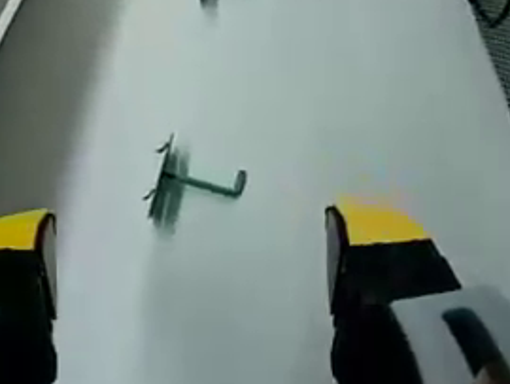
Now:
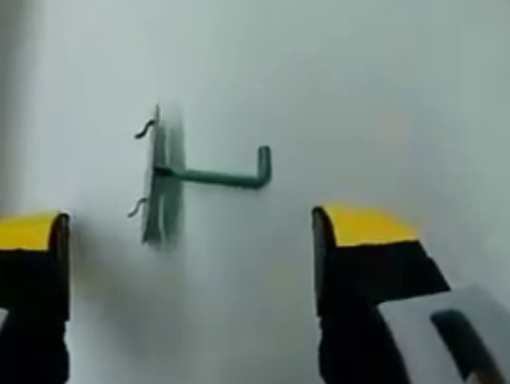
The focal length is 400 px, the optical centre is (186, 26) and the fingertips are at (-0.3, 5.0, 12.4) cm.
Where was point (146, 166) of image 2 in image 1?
[159, 170]
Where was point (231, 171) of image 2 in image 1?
[217, 183]
